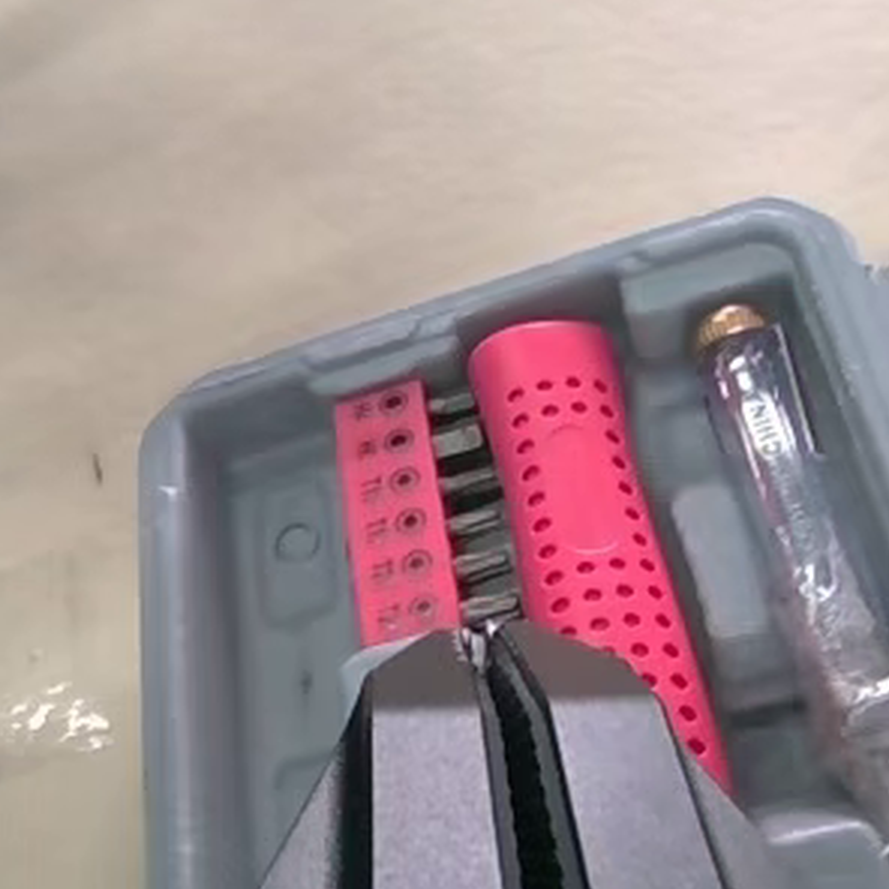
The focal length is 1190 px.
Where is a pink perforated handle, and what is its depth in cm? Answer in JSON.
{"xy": [596, 581], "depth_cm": 16.6}
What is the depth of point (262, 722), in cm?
18.9
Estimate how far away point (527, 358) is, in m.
0.189
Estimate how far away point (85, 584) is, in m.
0.226
